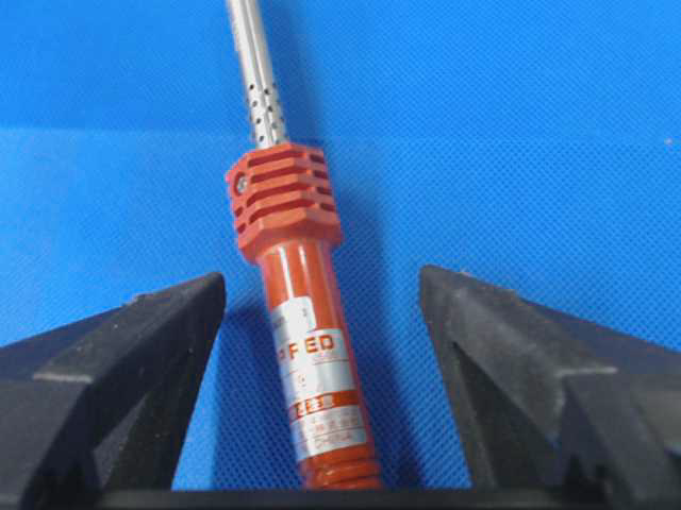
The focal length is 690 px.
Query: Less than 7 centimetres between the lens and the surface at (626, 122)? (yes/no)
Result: no
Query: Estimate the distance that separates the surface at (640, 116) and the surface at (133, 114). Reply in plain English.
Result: Approximately 12.8 centimetres.
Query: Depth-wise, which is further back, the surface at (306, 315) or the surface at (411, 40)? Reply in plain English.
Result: The surface at (411, 40), I'd say.
